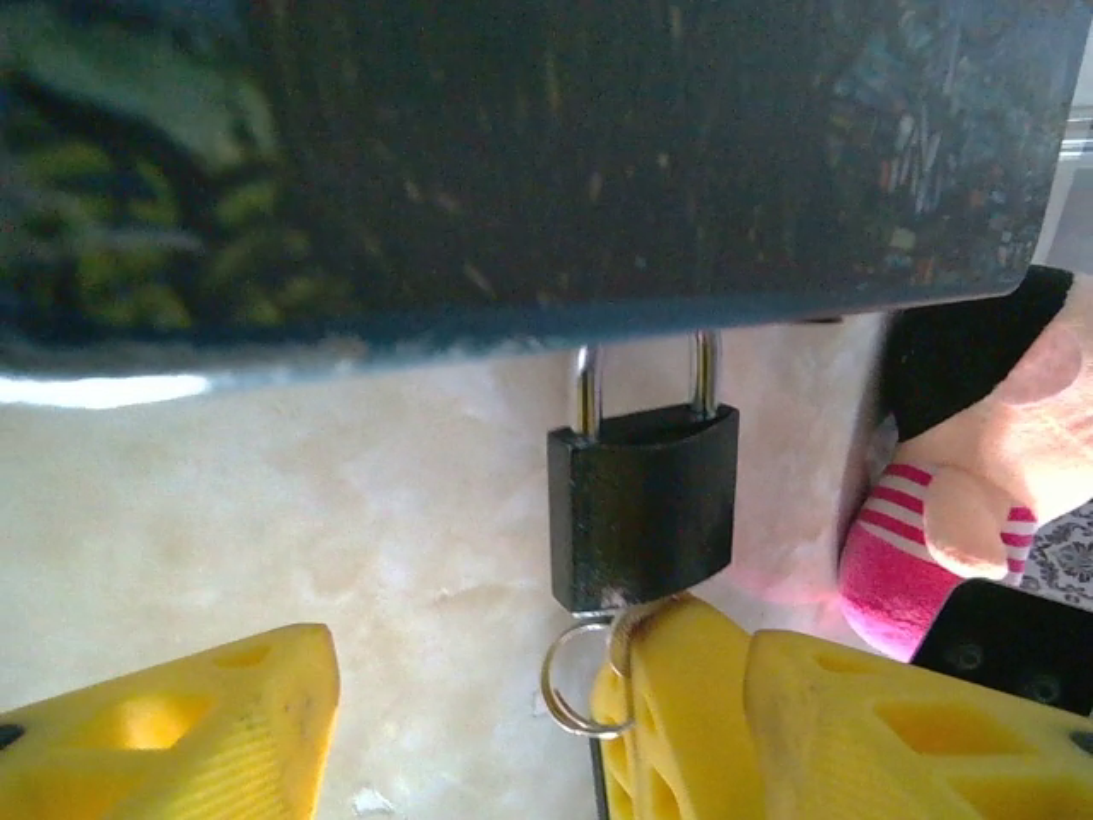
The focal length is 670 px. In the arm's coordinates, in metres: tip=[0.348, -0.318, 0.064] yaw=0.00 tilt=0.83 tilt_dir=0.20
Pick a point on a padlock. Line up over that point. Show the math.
Padlock: pixel (642, 482)
Going straight down, the gripper lands at: (356, 549)
Error right in the image ≈ 0.021 m
Error up in the image ≈ 0.020 m
Image right, in the arm's axes = (cos(yaw), sin(yaw)) = (cos(0.00), sin(0.00)) = (1.000, 0.000)
Image up, in the arm's axes = (-sin(yaw), cos(yaw)) = (0.000, 1.000)
Move = error right × image right + error up × image up = 0.021 × (1.000, 0.000) + 0.020 × (0.000, 1.000) = (0.021, 0.020) m
Goal = tip + move = (0.348, -0.318) + (0.021, 0.020) = (0.369, -0.298) m
Distance to move = √(0.021² + 0.020²) = 0.029 m
Lined up to begin with (within 0.02 m)? 0.029 ≥ 0.02, so no
